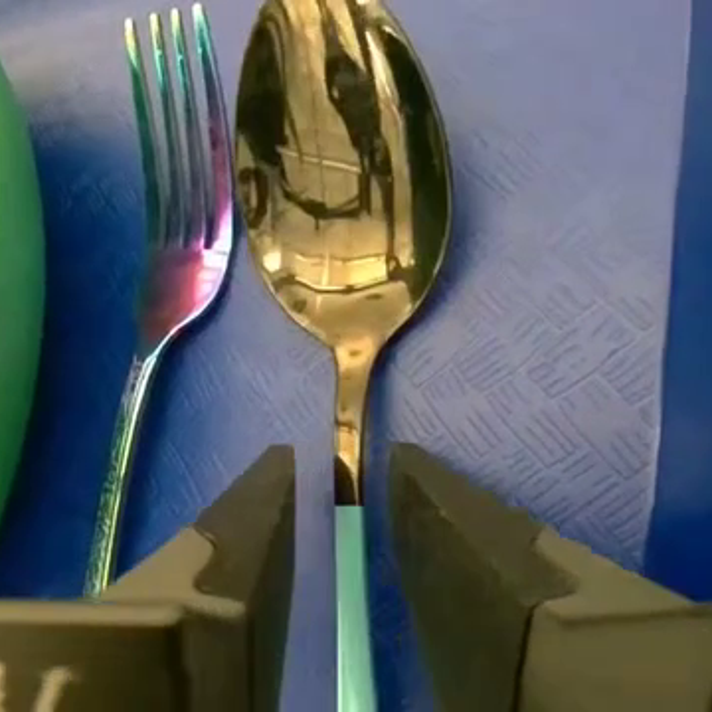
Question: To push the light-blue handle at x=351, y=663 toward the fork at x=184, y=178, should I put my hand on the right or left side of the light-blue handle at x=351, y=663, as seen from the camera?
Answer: Right.

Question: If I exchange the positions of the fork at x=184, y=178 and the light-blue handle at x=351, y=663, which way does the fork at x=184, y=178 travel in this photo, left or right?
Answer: Right.

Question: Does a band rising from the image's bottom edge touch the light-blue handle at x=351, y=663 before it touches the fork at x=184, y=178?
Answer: Yes.

